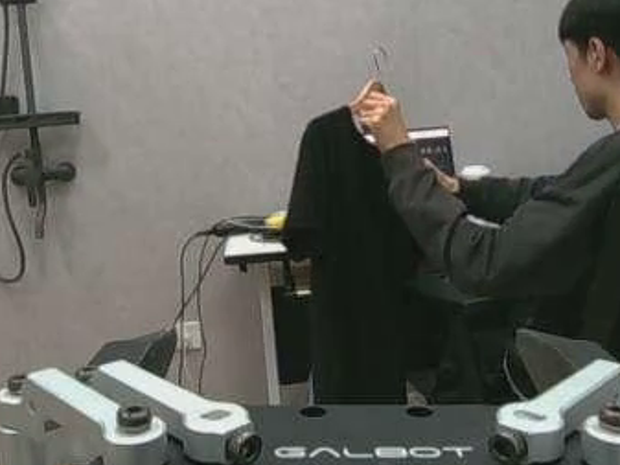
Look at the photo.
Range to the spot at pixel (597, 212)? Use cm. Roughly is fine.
Its depth is about 108 cm.
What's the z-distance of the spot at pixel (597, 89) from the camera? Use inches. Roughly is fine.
Its depth is about 47 in.
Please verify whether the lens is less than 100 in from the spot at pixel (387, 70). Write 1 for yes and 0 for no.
1
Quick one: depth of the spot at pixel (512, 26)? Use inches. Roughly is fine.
Somewhere near 88 in.
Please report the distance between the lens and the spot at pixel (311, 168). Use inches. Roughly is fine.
It's about 47 in away.
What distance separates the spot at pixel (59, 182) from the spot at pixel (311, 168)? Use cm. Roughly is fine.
It comes to 130 cm.
